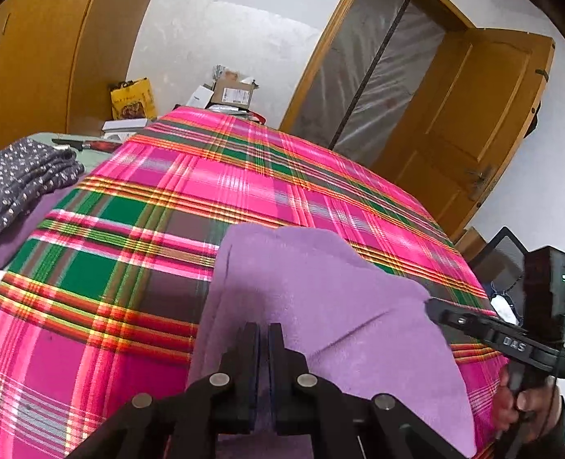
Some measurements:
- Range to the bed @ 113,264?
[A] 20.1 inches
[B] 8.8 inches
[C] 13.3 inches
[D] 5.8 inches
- D
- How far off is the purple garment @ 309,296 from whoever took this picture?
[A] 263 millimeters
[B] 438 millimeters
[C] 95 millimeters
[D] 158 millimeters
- D
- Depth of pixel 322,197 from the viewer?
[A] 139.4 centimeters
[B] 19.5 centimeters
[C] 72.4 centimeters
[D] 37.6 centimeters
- D
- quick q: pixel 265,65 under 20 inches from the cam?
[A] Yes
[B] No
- B
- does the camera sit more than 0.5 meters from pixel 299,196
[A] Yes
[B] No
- B
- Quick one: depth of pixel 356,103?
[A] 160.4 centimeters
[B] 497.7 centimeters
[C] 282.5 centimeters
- A
